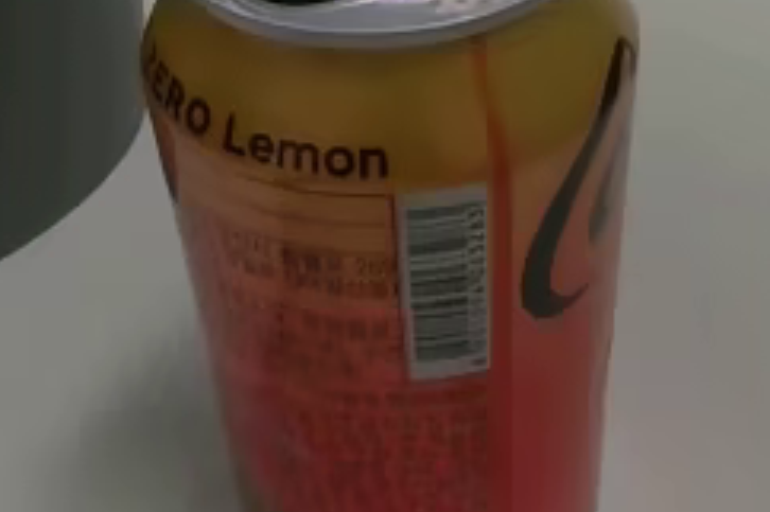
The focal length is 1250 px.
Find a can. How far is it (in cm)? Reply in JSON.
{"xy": [389, 138], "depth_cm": 14.5}
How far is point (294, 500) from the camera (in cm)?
19.6
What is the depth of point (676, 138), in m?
0.32
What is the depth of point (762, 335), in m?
0.27
